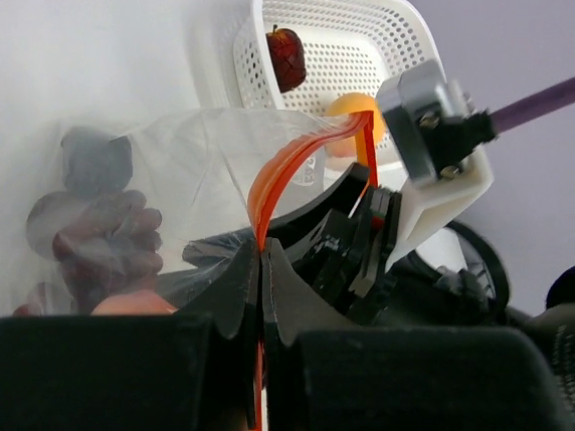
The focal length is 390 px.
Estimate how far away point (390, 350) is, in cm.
3.3
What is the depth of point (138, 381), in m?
0.031
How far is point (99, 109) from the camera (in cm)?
36.7
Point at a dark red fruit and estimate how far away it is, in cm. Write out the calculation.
Position in the image: (283, 41)
Opposite edges: (281, 29), (295, 87)
Size in the image = sqrt((295 - 281)^2 + (87 - 29)^2) = 60 px
Real size: about 6.7 cm
Depth = focal length * real size / size in the image = 390 * 6.7 / 60 = 43.5 cm
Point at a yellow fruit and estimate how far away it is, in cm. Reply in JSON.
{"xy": [355, 101], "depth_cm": 48.4}
